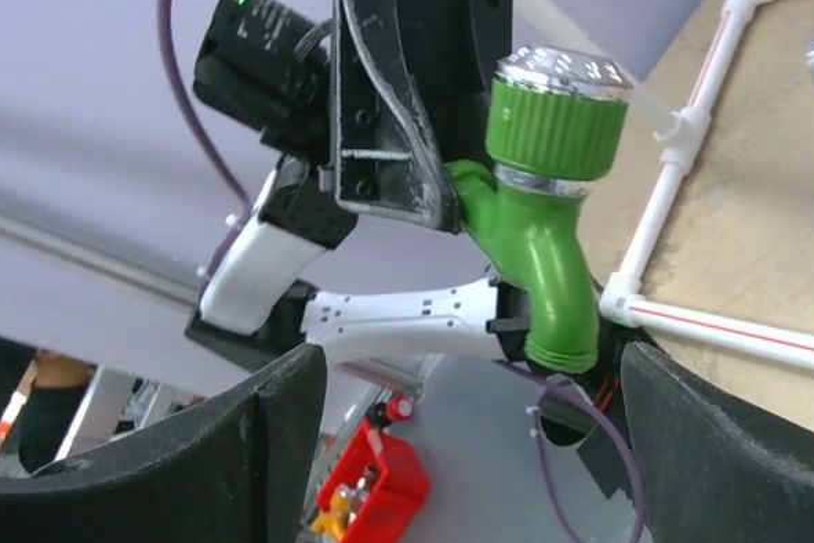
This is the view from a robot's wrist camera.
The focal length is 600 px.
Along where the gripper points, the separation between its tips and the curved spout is 41mm.
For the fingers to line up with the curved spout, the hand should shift 13mm right.
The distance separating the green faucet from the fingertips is 70mm.
